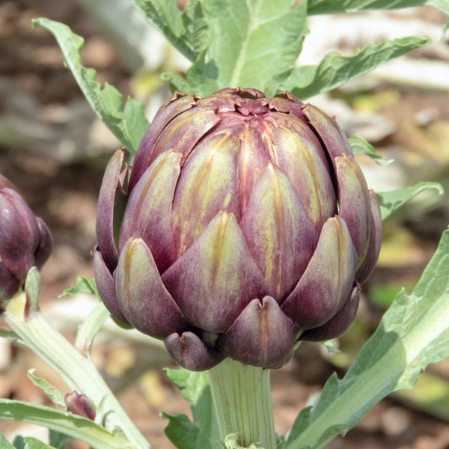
Estimate depth: the silvery green leaf at x=97, y=96.
Answer:
17.8 in
depth of the artichoke at x=236, y=230
Answer:
14.3 in
Find the distance between point x=199, y=331 and the camera.
Answer:
14.9 in
For this image, determine the depth of point x=343, y=322.
Answer:
15.2 in
So how far away from us is point x=242, y=264 in this picture?
Answer:
14.4 in
